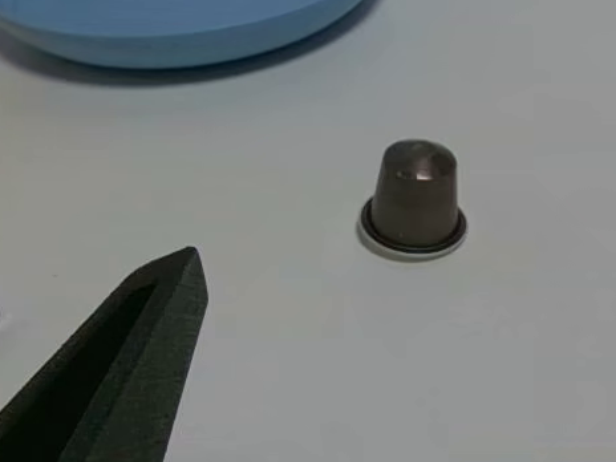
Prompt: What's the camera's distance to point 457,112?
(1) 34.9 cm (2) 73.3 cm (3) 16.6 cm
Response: 1

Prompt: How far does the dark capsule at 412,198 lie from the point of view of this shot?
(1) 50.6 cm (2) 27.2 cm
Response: 2

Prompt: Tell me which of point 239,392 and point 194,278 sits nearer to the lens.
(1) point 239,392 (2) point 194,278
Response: 2

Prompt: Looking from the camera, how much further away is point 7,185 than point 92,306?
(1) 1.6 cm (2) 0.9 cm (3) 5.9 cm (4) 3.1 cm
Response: 3

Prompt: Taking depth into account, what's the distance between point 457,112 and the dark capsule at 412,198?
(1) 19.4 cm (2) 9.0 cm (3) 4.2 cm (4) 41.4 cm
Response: 2

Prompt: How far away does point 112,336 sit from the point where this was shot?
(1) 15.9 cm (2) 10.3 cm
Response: 2

